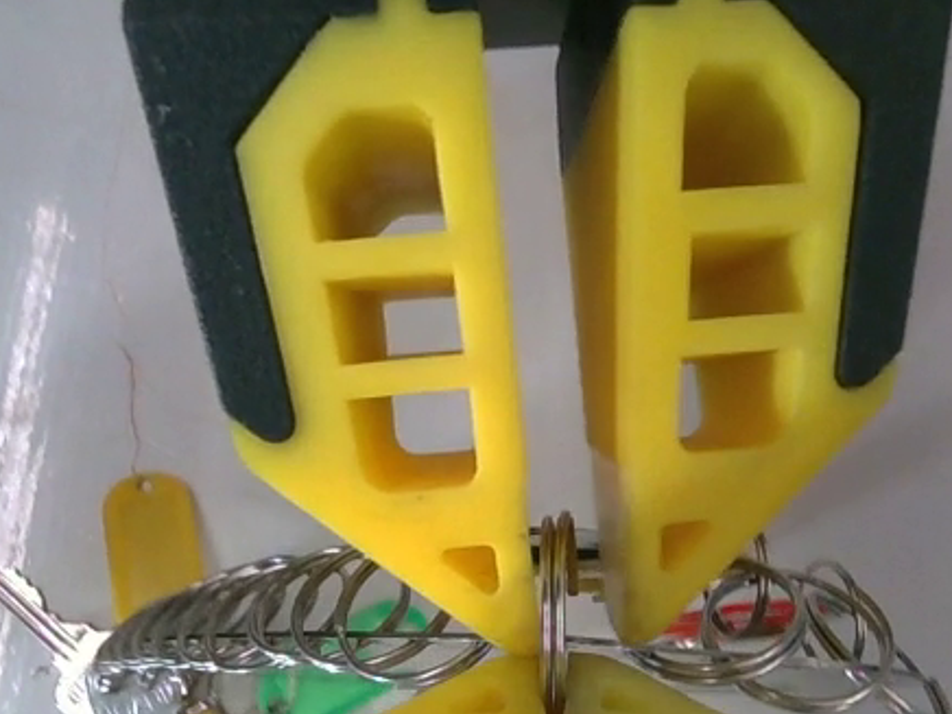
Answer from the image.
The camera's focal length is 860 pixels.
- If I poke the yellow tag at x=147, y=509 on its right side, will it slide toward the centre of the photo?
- no
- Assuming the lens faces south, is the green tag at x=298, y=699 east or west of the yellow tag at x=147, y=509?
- west
